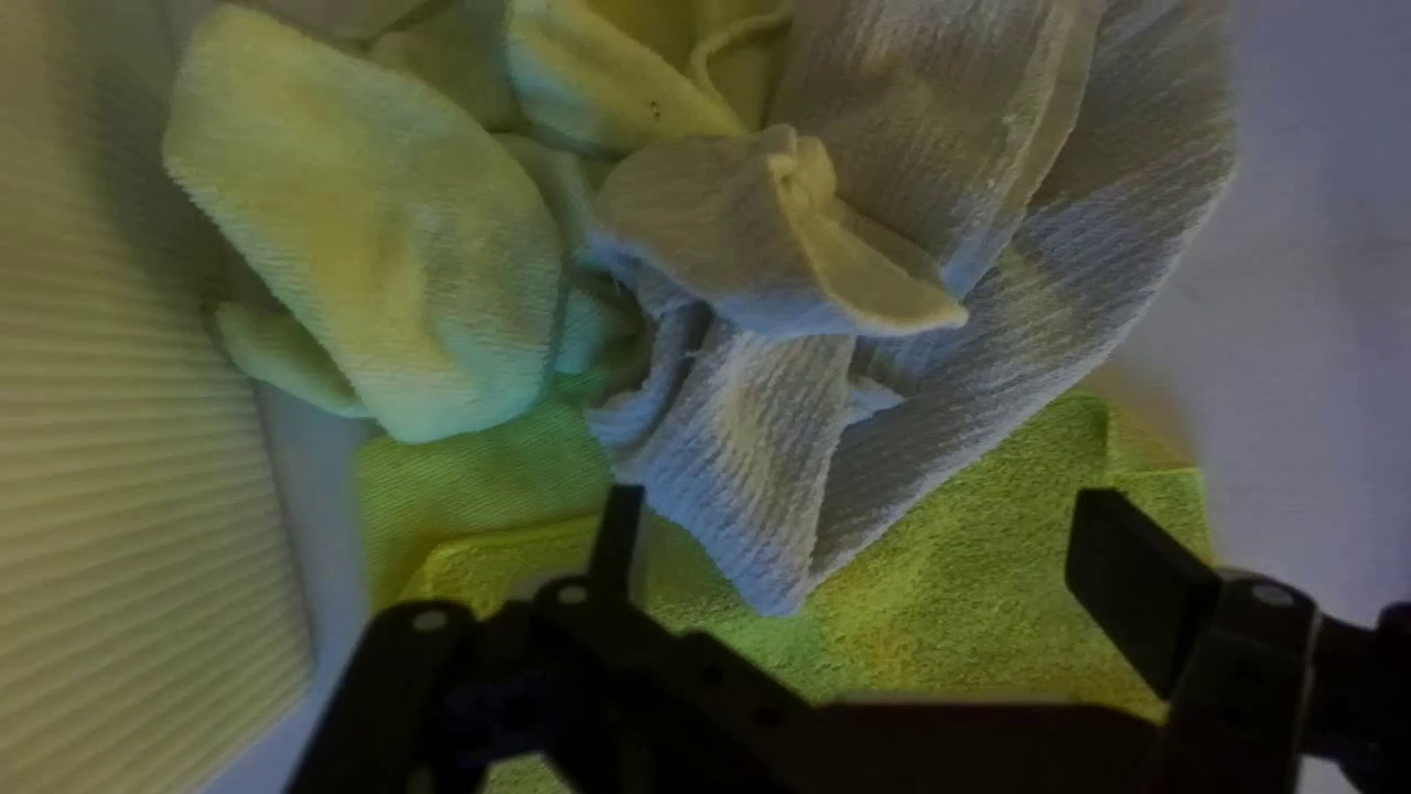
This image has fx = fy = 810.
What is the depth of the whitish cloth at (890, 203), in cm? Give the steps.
True size ≈ 14.3 cm
Opposite edges: (782, 82), (1059, 392)
Apparent size = √((1059 − 782)² + (392 − 82)²) = 416 px
Depth = focal length × true size / apparent size = 810 × 14.3 / 416 = 27.8 cm
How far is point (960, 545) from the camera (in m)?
0.30
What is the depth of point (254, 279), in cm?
31.0
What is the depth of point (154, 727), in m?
0.22
